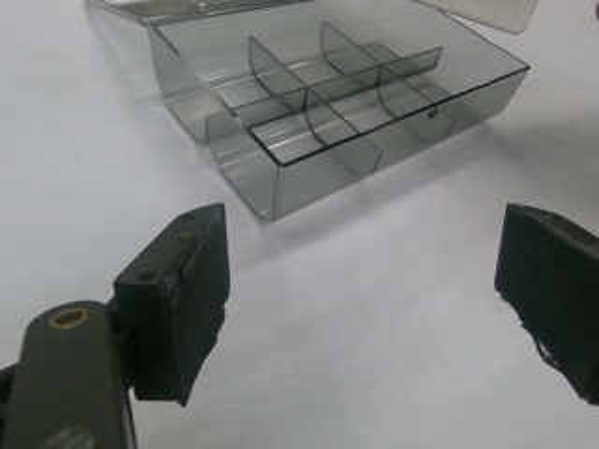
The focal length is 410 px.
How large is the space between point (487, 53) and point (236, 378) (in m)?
0.237

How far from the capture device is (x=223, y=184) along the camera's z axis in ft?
0.673

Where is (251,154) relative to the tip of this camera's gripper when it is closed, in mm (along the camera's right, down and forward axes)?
(-35, -31, 57)

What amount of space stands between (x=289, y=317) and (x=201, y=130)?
0.105m

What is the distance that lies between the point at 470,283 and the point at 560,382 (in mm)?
53

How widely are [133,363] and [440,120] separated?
0.626ft

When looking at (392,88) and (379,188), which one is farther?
(392,88)

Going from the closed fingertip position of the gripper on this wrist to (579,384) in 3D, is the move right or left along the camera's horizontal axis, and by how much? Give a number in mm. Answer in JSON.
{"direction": "right", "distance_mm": 35}

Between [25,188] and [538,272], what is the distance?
206mm

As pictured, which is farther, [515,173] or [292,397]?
[515,173]

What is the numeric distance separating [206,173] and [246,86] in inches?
3.09

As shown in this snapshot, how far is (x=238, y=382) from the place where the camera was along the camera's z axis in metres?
0.146

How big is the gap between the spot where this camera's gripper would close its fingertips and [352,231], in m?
0.086

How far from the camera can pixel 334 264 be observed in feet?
0.600

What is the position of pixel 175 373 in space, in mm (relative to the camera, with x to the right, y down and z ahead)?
(-21, 25, 69)

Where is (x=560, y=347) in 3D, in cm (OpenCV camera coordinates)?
(5.1, 2.4, 7.6)

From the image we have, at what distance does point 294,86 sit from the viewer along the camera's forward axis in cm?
23.0

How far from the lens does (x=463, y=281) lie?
0.185m

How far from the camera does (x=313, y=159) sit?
0.526ft

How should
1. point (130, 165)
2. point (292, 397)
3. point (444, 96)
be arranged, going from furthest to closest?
point (444, 96), point (130, 165), point (292, 397)

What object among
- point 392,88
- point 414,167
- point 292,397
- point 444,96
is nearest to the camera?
point 292,397

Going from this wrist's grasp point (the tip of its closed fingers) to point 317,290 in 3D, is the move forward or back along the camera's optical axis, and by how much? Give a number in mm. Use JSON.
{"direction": "forward", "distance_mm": 62}

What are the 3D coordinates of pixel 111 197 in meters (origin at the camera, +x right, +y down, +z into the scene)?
(-0.086, -0.013, 0.192)

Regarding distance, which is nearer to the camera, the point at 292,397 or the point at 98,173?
the point at 292,397

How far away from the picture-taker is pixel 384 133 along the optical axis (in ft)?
0.597

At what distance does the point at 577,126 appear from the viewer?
0.282 metres

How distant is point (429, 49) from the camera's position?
11.09 inches
